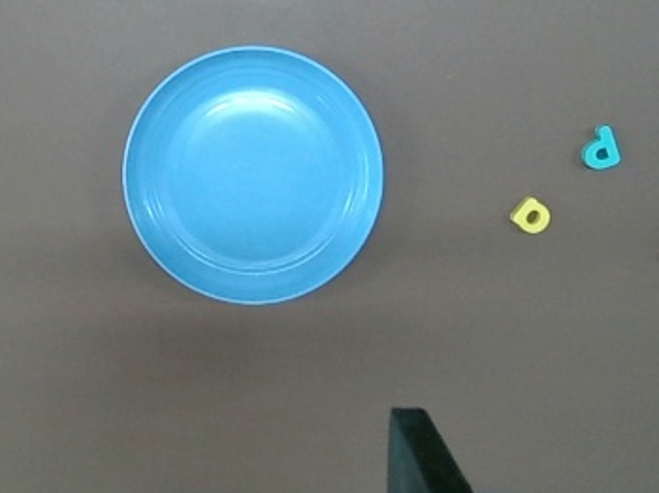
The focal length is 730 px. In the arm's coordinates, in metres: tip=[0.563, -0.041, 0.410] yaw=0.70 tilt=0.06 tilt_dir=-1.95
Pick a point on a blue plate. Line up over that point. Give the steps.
Blue plate: pixel (251, 151)
Going straight down, the gripper lands at: (238, 167)
Gap right in the image ≈ 0.010 m
Gap up in the image ≈ 0.012 m
Image right, in the arm's axes = (cos(yaw), sin(yaw)) = (cos(0.70), sin(0.70)) = (0.765, 0.644)
Image up, in the arm's axes = (-sin(yaw), cos(yaw)) = (-0.644, 0.765)
Move = gap right * image right + gap up * image up = 0.010 * (0.765, 0.644) + 0.012 * (-0.644, 0.765) = (0.000, 0.016) m
New position = tip + move = (0.563, -0.041) + (0.000, 0.016) = (0.563, -0.025) m
Distance to move = sqrt(0.000^2 + 0.016^2) = 0.016 m
Already lined up (within 0.02 m)? 0.016 < 0.02, so yes
